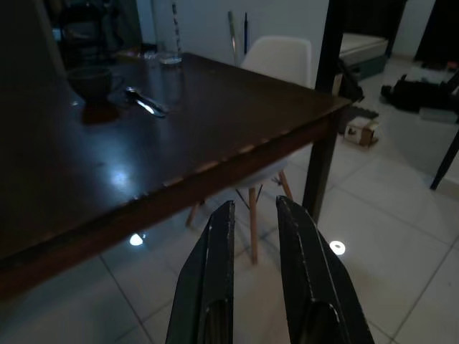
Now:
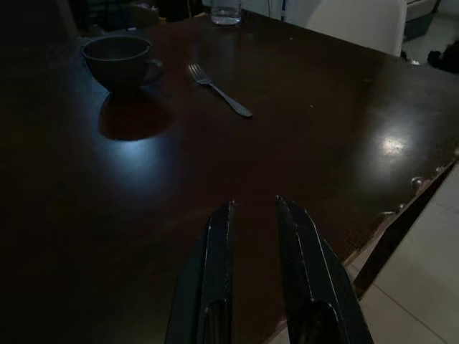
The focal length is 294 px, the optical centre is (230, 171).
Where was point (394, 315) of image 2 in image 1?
hidden
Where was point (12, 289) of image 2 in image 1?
out of view
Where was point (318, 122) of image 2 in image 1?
[203, 123]
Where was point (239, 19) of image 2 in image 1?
[180, 60]
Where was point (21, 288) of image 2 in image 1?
out of view
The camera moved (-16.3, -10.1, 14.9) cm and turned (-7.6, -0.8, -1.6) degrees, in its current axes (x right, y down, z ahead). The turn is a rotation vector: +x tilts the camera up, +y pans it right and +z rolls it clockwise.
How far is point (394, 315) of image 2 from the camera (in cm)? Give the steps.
Match in image 1: hidden, so can't triangulate
Depth by eye: about 86.1 cm
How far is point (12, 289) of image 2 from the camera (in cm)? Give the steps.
Match in image 1: out of view, so can't triangulate
Depth by eye: about 21.9 cm
